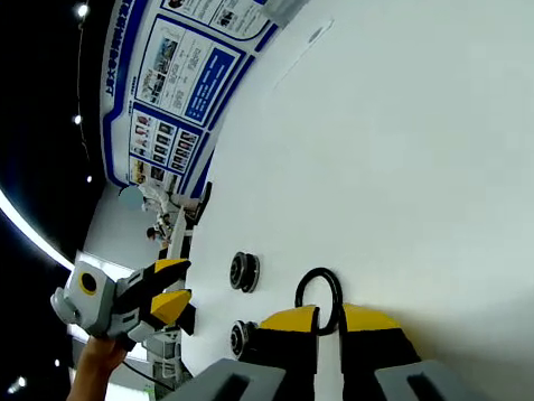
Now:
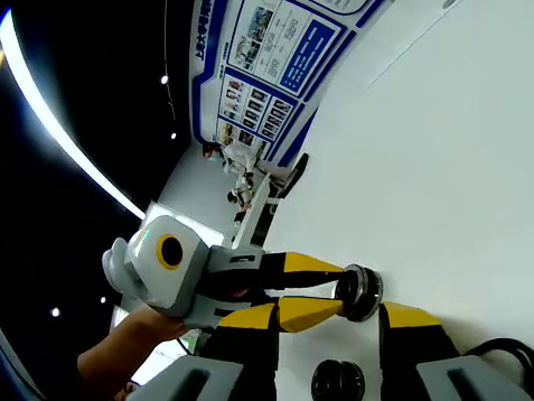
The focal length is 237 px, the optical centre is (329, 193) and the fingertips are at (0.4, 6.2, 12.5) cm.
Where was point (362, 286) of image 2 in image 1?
[243, 265]
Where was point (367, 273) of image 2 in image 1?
[247, 256]
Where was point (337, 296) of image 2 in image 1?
[230, 278]
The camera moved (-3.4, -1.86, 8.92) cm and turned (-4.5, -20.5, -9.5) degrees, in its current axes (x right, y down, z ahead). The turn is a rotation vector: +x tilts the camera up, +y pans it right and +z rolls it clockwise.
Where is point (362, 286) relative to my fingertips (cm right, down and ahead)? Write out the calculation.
Match in image 1: (243, 265)
Lens distortion: small
With the camera's turn undone = (243, 265) rotated by (4.5, 20.5, 9.5) degrees = (324, 234)
Parallax in y = 234 - 286 = -52 px
Pixels from centre = 234 - 193 = 41 px
Depth = (focal length × move down - pixels from centre × move ahead) / parallax = (237 × (-1.86) - 41 × 8.92) / (-52) = (-440.82 - 365.72) / (-52) = -806.54 / (-52) = 15.5 cm
Right of the camera ≈ 2.3 cm
Down from the camera ≈ 6.4 cm
From the fingertips = (right, down, depth) - fingertips = (2.3, 6.4, 15.5) - (0.4, 6.2, 12.5) = (1.9, 0.2, 3.0) cm
Between the fingers? no
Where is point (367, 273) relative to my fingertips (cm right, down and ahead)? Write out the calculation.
Match in image 1: (247, 256)
Lens distortion: small
With the camera's turn undone = (247, 256) rotated by (4.5, 20.5, 9.5) degrees = (328, 227)
Parallax in y = 227 - 273 = -46 px
Pixels from centre = 227 - 193 = 34 px
Depth = (focal length × move down - pixels from centre × move ahead) / parallax = (237 × (-1.86) - 34 × 8.92) / (-46) = (-440.82 - 303.28) / (-46) = -744.1 / (-46) = 16.2 cm
Right of the camera ≈ 2.8 cm
Down from the camera ≈ 5.7 cm
From the fingertips = (right, down, depth) - fingertips = (2.8, 5.7, 16.2) - (0.4, 6.2, 12.5) = (2.4, -0.5, 3.7) cm
Between the fingers? no
